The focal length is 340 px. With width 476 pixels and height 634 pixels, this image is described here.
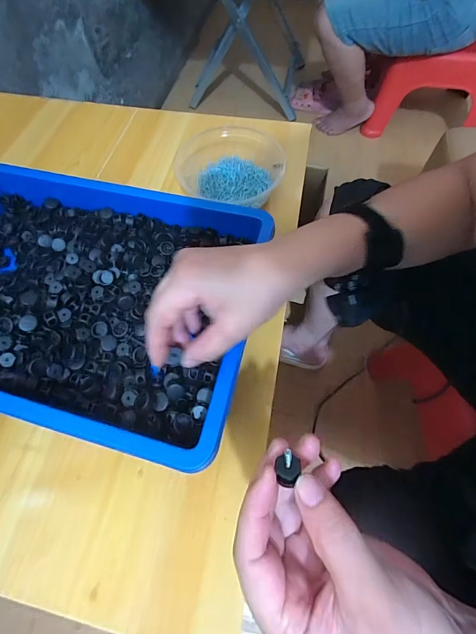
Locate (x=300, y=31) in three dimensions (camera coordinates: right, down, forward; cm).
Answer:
(26.3, -121.0, 121.1)

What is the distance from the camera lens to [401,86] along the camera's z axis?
978 mm

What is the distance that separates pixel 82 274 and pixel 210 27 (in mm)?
1265

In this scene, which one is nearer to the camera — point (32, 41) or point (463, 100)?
point (32, 41)

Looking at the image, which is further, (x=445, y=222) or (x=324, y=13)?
(x=324, y=13)

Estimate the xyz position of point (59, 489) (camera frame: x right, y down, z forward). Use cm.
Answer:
(-15.4, 14.2, 32.3)

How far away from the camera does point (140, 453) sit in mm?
270

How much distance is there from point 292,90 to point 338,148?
29.7cm

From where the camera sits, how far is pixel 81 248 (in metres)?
0.379

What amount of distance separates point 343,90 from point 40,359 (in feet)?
3.985

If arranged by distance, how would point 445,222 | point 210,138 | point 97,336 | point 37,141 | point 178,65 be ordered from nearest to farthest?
point 445,222 < point 97,336 < point 210,138 < point 37,141 < point 178,65

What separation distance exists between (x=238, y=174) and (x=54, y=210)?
0.239 m

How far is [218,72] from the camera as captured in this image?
3.870 ft

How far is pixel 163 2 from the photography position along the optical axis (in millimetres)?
933

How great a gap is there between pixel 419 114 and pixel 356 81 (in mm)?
296

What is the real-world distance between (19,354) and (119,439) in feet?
0.476

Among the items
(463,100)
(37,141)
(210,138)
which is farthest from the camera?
(463,100)

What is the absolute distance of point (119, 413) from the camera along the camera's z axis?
12.49 inches

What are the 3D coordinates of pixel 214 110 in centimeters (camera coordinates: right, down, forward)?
(-10.6, -92.0, 133.6)

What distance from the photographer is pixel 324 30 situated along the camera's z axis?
816 millimetres

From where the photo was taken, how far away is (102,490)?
1.064 ft

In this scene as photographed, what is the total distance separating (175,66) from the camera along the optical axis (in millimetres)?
1175

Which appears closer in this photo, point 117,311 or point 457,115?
point 117,311
